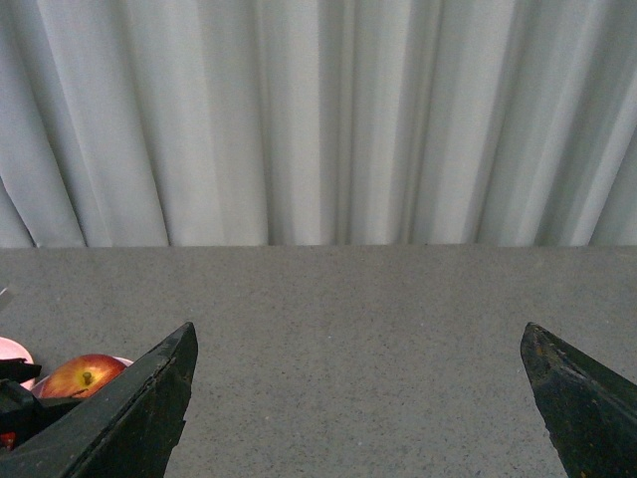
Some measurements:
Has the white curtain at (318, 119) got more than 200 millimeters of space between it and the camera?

yep

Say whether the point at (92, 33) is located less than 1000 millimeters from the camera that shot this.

yep

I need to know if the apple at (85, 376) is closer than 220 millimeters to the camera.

nope

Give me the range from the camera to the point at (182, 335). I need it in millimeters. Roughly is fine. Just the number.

91

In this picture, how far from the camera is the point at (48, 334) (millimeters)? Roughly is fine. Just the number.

509

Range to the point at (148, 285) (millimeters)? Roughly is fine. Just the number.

595

